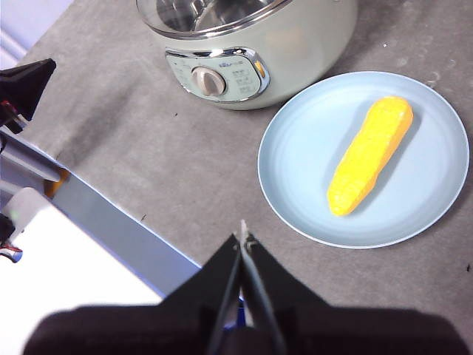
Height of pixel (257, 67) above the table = 8.9 centimetres
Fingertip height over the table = 20.7 centimetres
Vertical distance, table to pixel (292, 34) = 10.0 centimetres
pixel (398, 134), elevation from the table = 3.1 centimetres
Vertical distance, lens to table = 33.0 centimetres
